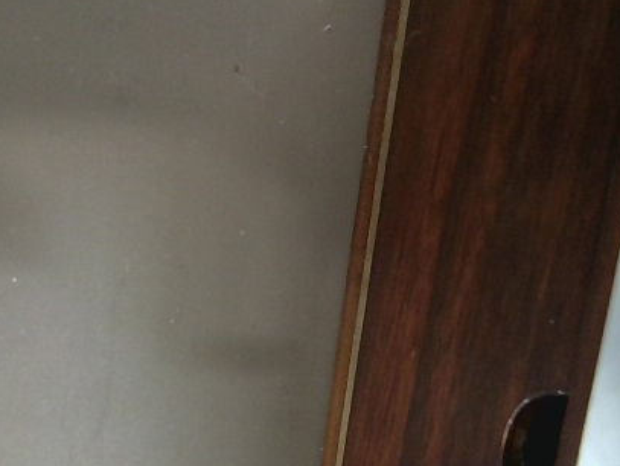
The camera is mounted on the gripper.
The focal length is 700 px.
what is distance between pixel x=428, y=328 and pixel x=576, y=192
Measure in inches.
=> I'd say 2.7 in.
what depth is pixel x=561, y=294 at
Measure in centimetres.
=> It's 17.3 cm away.
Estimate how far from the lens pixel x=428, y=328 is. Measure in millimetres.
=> It's 220 mm away.
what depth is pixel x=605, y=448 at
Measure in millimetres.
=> 112 mm or so.
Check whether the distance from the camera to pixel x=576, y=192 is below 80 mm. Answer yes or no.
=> No
